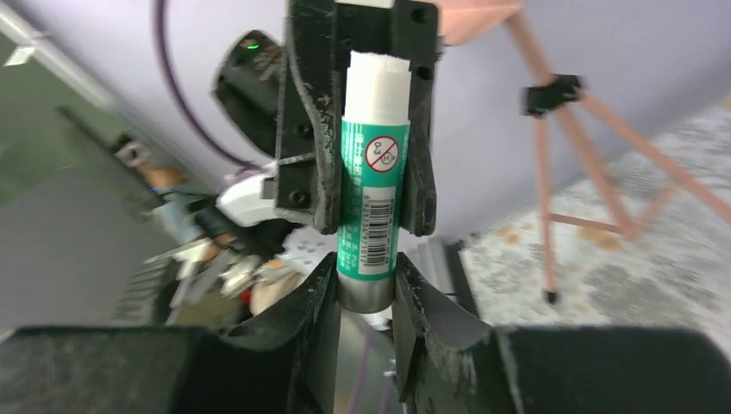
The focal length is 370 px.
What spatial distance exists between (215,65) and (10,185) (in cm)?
304.9

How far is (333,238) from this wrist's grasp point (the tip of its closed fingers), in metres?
0.42

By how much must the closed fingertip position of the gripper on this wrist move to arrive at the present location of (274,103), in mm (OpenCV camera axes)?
(-61, -89, 95)

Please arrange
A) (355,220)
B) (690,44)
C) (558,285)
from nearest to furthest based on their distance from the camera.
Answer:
(355,220) → (558,285) → (690,44)

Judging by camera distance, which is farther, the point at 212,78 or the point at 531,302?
the point at 212,78

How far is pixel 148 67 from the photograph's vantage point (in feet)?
2.23

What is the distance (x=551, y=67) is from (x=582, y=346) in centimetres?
76.8

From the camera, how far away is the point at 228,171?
2.603ft

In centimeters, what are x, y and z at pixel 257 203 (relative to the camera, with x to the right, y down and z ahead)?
(-12.7, -0.9, 42.2)

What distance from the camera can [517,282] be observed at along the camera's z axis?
0.64 m

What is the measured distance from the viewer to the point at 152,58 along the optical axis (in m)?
0.67

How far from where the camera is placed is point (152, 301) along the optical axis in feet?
1.97

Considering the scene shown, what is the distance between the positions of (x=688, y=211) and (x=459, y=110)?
39.6 centimetres

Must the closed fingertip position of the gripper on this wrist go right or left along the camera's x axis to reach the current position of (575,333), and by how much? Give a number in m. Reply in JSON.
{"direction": "right", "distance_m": 0.019}

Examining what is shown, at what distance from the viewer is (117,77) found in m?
0.69

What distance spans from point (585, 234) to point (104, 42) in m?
0.90

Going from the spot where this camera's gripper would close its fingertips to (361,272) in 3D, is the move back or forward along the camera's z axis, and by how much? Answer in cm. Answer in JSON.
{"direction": "back", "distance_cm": 3.7}

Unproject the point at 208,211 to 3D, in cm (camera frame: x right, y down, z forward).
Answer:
(-22.0, 0.1, 50.9)

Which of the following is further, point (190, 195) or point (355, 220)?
point (190, 195)

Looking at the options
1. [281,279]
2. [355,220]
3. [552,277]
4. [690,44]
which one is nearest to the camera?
[355,220]

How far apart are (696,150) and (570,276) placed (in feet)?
0.94

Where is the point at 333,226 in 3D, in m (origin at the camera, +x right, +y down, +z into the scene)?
(-0.010, 0.004, 0.104)

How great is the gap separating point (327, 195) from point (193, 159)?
0.78 meters

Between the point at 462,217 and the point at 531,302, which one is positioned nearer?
the point at 531,302

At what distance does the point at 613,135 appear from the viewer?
0.74 meters

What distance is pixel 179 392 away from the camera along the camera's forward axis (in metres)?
0.03

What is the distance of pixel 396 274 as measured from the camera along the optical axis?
0.389ft
